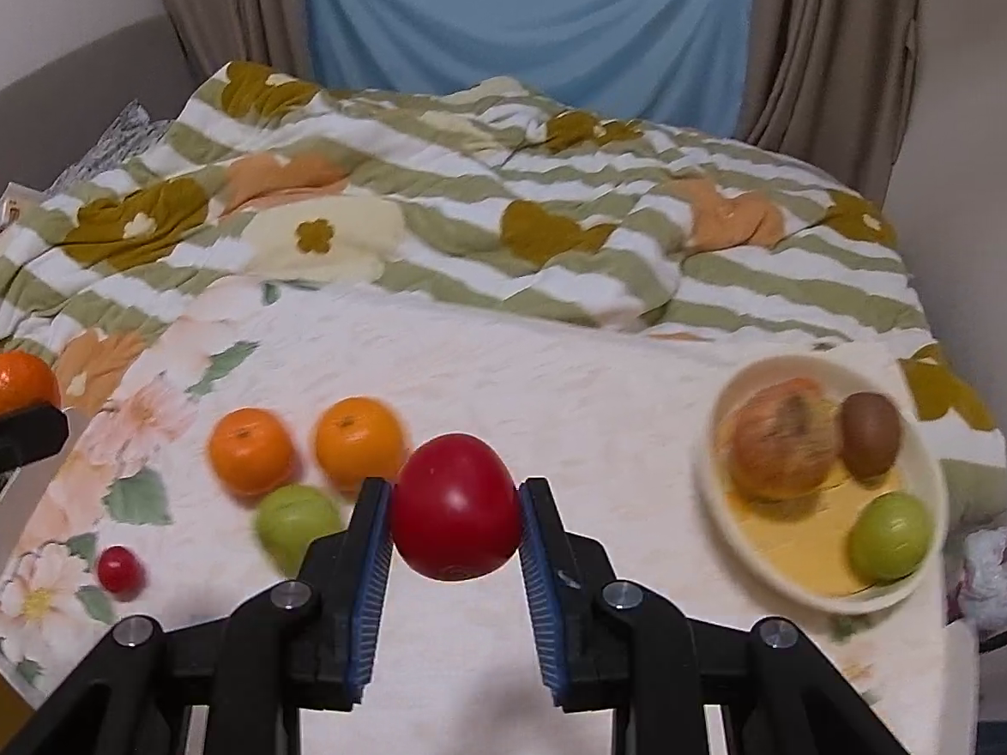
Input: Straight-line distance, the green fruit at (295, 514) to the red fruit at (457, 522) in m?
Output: Measured point to point, the green fruit at (295, 514) and the red fruit at (457, 522) are 0.181 metres apart.
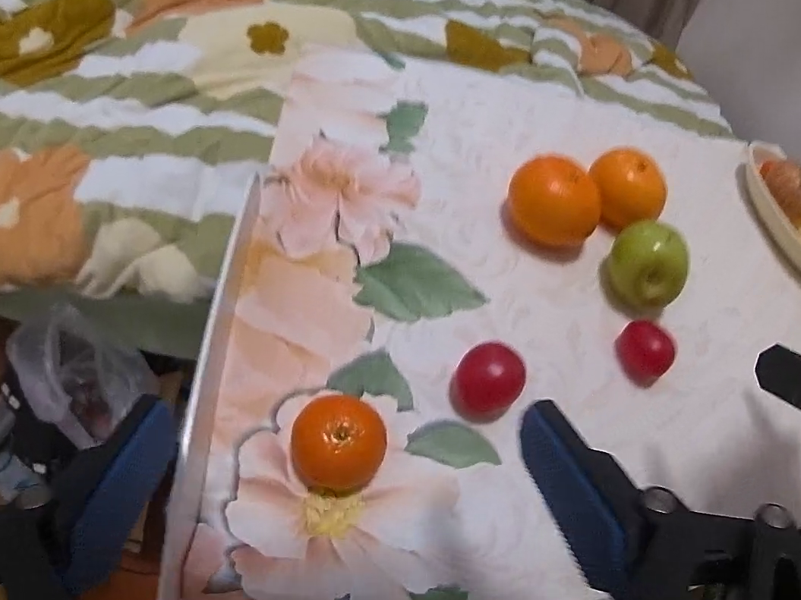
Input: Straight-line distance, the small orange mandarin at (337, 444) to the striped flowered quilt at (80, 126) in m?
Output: Measured point to point, the small orange mandarin at (337, 444) and the striped flowered quilt at (80, 126) are 0.602 metres apart.
